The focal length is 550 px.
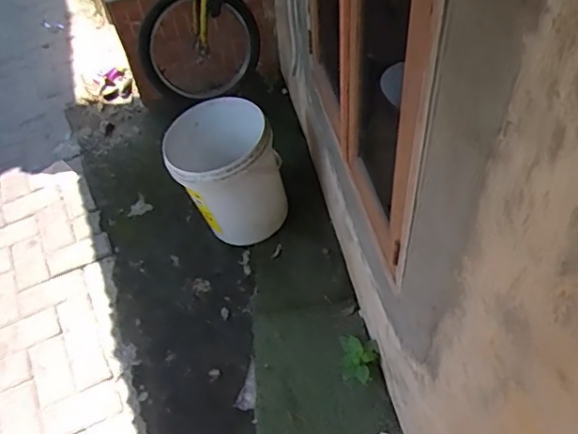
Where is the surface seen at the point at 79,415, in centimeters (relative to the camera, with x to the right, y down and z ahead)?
(-63.9, 60.5, 166.5)

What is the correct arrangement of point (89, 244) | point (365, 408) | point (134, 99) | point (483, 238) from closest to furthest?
point (483, 238), point (365, 408), point (89, 244), point (134, 99)

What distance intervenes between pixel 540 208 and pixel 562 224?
0.117 feet

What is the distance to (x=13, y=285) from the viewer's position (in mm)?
2215

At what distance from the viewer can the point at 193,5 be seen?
1.734 metres

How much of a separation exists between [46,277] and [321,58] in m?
1.388

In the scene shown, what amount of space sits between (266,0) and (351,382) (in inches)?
57.48

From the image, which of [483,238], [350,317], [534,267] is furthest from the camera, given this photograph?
[350,317]

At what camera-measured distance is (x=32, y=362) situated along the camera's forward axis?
1.842 m

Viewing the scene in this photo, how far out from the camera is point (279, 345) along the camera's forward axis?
1.619 meters

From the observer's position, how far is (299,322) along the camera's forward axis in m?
1.641

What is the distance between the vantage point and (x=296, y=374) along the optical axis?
154.0 centimetres

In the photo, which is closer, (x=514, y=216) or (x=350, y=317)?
(x=514, y=216)

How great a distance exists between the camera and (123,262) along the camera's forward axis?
1.980 m

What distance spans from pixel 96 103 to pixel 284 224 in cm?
128.9

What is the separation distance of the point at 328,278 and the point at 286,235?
24.1cm

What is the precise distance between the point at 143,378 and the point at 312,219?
0.733 metres

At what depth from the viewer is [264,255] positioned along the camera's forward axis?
71.79 inches

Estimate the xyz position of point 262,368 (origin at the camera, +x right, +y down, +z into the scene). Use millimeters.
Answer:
(-77, 436, 1581)

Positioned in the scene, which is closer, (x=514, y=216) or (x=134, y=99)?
(x=514, y=216)

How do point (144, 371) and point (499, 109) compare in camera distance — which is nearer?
point (499, 109)

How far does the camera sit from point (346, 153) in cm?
133.9

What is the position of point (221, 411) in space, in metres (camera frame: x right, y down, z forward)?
(-0.191, 0.553, 1.557)
